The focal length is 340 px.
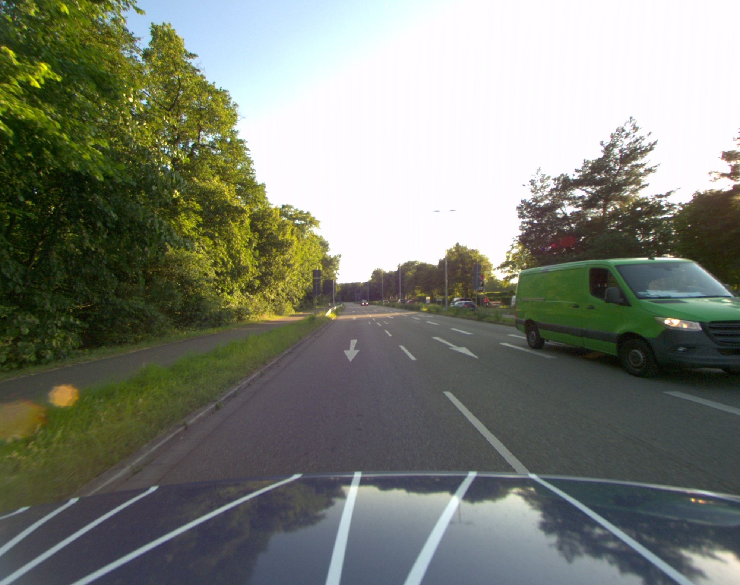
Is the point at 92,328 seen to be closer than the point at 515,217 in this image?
Yes

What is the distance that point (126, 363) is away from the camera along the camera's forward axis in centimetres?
847

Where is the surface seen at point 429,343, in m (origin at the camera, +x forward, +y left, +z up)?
(12.33, -2.12, -1.88)

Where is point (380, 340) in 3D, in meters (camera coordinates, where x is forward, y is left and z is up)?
(13.72, -0.37, -1.98)

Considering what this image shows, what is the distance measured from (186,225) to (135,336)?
19.2ft

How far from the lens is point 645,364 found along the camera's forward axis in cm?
624

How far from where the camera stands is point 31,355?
737 centimetres

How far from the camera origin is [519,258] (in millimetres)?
42487

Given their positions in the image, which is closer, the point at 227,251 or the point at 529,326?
the point at 529,326

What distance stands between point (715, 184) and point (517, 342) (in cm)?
4135

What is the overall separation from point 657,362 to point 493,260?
70.4 metres

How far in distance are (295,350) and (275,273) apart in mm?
16639

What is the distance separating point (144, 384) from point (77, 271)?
7254mm

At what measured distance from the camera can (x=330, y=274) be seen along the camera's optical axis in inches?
3065

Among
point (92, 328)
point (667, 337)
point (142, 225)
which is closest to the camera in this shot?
point (667, 337)

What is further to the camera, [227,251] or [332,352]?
[227,251]

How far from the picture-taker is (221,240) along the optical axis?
18.5 m

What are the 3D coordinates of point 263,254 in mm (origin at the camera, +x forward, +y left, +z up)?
(26971, 8582, 3004)

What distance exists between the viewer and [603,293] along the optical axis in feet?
28.0

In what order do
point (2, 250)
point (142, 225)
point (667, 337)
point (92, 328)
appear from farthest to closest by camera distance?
1. point (92, 328)
2. point (142, 225)
3. point (2, 250)
4. point (667, 337)

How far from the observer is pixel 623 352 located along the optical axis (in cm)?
658

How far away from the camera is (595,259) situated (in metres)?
24.6

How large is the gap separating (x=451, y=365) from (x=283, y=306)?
100 feet
